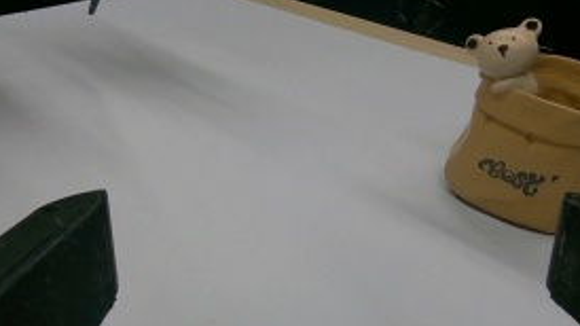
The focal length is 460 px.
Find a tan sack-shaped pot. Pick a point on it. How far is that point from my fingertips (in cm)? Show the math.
Where the fingertips would meet: at (327, 206), depth ≈ 11.2 cm
Tan sack-shaped pot: at (536, 147), depth ≈ 22.8 cm
Forward = object depth − fingertip depth = 22.8 − 11.2 = 11.6 cm
Right of the fingertips ≈ 11.3 cm
Down from the fingertips ≈ -2.2 cm
Distance = √(forward² + right² + down²) = √(11.6² + 11.3² + (-2.2)²) = 16.3 cm
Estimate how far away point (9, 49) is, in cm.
46.6
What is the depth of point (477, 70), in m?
0.436
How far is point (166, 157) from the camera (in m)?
0.313
